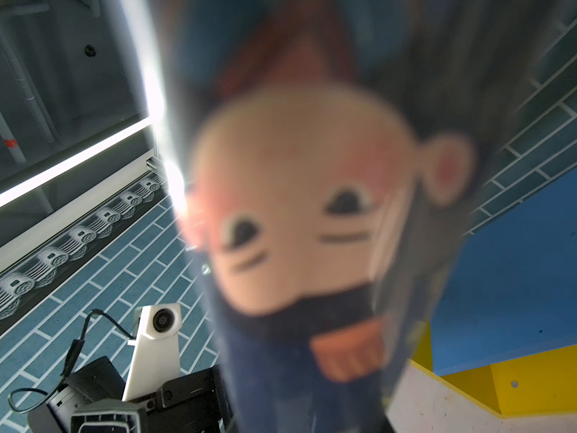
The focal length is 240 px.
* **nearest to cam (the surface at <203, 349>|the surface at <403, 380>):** surface at <403, 380>
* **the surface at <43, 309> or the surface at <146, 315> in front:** surface at <146, 315>
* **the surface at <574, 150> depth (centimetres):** 43.7
